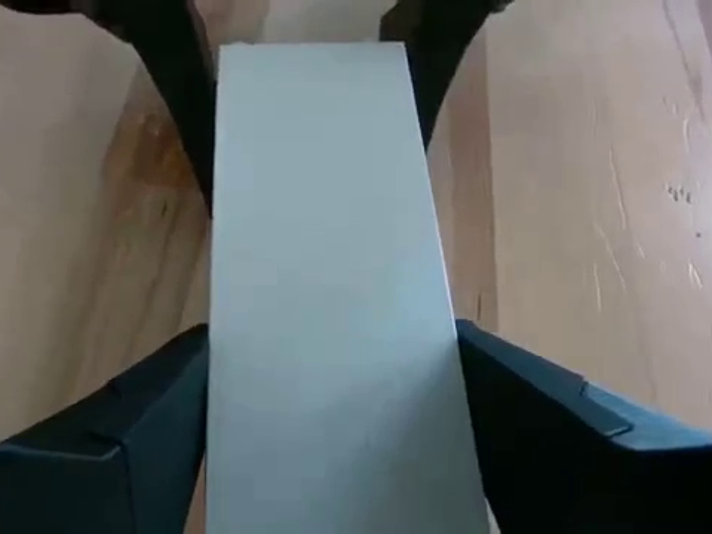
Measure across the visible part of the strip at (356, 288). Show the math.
Physical size ≈ 4.9 cm
Edge pixels: (211, 288), (448, 288)
Size in the image = 448 − 211 = 237 px
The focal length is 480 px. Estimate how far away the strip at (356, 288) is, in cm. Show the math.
Distance = focal length × physical size ÷ size in the image = 480 × 4.9 ÷ 237 = 9.9 cm
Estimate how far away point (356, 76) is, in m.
0.125
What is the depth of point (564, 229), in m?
0.155
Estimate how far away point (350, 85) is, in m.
0.124
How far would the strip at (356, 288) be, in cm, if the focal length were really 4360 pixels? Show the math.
Distance = focal length × physical size ÷ size in the image = 4360 × 4.9 ÷ 237 = 90.1 cm
